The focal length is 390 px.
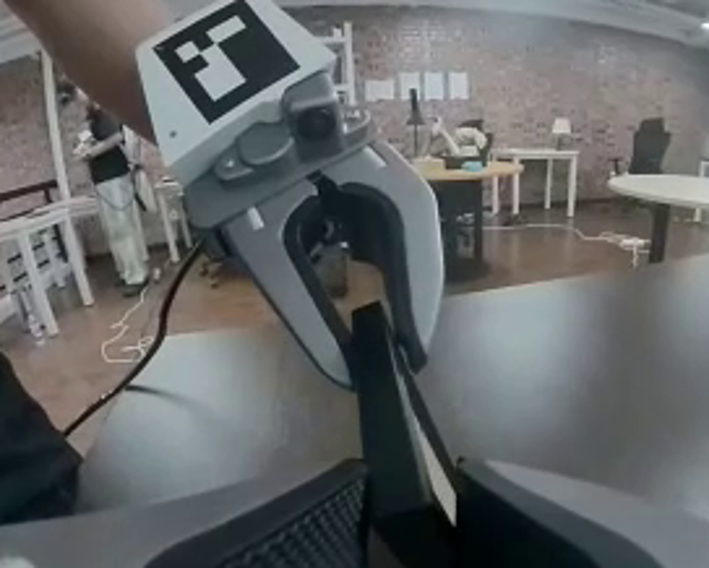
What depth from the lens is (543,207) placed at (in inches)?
171.84

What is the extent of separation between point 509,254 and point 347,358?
10.490ft

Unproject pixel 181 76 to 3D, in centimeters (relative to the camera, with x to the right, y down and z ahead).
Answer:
(-8.3, -9.6, 16.9)

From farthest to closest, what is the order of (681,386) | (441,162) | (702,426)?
(441,162)
(681,386)
(702,426)

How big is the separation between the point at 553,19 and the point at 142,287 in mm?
5109

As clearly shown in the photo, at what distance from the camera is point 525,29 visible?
3762 millimetres

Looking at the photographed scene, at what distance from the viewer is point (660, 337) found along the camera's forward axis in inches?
13.25

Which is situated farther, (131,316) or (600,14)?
(600,14)

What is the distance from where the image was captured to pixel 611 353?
0.33 metres

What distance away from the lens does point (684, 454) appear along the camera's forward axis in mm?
209

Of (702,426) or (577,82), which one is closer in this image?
(702,426)

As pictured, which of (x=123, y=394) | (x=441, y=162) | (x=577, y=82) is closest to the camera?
(x=123, y=394)

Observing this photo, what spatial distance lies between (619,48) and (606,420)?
5706 millimetres

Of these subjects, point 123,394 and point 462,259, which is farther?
point 462,259

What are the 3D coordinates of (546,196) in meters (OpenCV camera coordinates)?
(2.292, -1.069, 4.334)

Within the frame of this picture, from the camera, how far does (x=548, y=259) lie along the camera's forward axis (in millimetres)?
2904

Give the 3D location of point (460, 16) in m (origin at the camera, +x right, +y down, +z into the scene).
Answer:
(1.068, -2.918, 3.686)

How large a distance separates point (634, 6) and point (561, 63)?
135.2cm

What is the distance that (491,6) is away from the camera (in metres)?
3.60

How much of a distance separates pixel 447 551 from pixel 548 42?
5209mm

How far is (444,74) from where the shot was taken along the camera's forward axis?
12.686 feet

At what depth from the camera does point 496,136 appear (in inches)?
161.56

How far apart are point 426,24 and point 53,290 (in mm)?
4427
